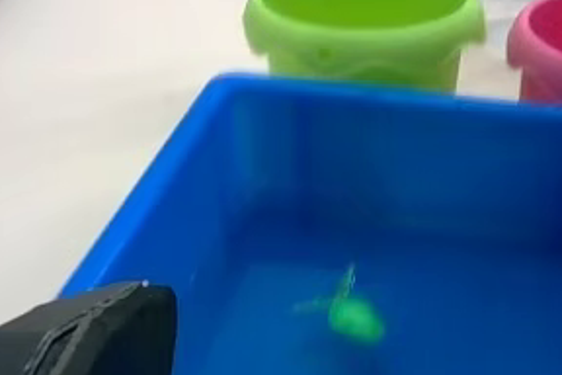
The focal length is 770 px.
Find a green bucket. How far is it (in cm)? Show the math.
Location: (342, 41)
Endpoints: (247, 7), (482, 31)
Size in pixels = sqrt((482 - 247)^2 + (31 - 7)^2) = 236 px
Actual size: about 11.3 cm
Distance = focal length * actual size / size in pixels = 770 * 11.3 / 236 = 36.9 cm
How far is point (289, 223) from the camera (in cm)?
35.8
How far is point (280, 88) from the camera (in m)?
0.333
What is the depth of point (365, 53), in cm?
34.5
